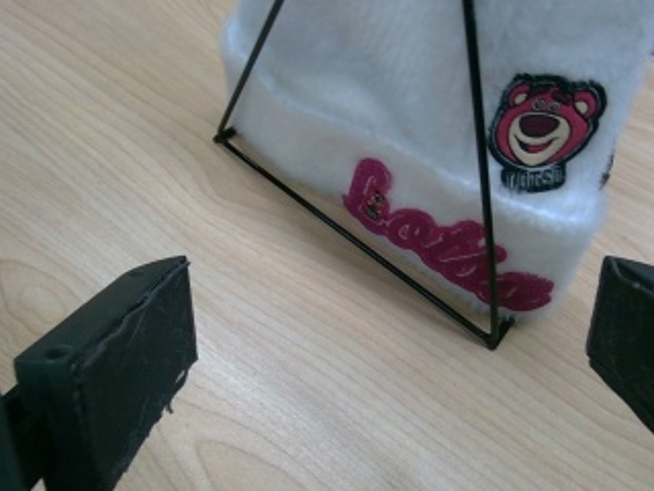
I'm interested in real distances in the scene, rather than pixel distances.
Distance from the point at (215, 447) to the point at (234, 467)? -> 1.0 cm
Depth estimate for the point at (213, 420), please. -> 17.5 cm
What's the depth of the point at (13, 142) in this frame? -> 25.2 cm
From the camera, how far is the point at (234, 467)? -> 16.6 cm
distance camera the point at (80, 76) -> 28.9 cm
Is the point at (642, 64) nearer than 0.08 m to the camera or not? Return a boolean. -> False
